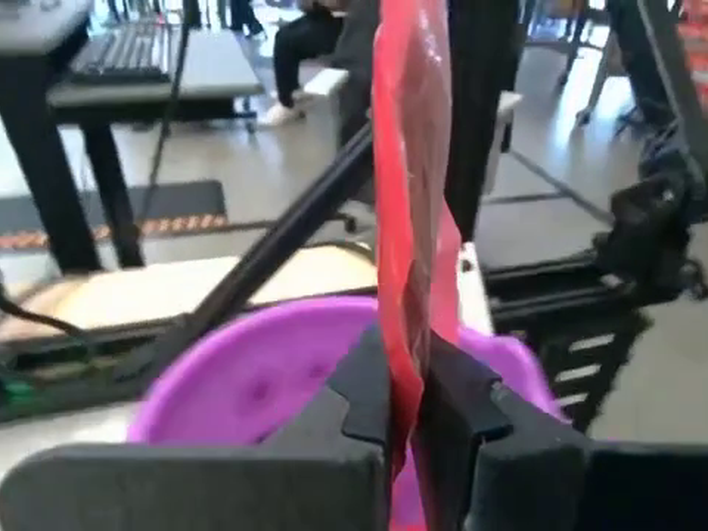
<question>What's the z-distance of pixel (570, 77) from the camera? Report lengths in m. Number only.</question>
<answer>3.78</answer>
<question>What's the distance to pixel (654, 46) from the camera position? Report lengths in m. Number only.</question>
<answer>0.43</answer>
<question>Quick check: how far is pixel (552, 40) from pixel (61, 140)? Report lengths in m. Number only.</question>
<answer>3.92</answer>
